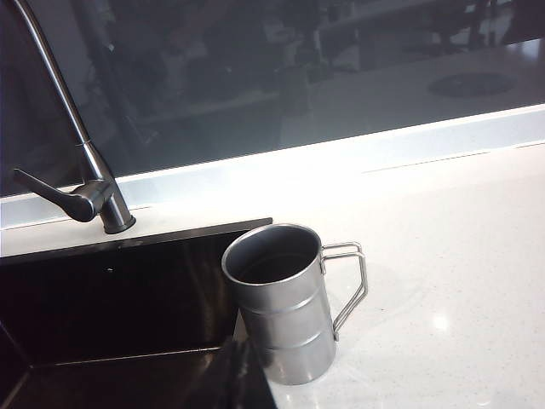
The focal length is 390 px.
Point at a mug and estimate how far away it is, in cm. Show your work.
Position in the image: (273, 266)
Edges: (278, 224), (332, 361)
Apparent size = √((332 − 278)² + (361 − 224)²) = 147 px
Actual size ≈ 11.8 cm
Distance from the camera = focal length × actual size ÷ apparent size = 390 × 11.8 ÷ 147 = 31.3 cm
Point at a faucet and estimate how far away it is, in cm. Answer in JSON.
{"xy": [99, 196], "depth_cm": 54.5}
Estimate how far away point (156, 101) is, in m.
0.591
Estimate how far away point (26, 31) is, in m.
0.477
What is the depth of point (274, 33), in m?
0.538
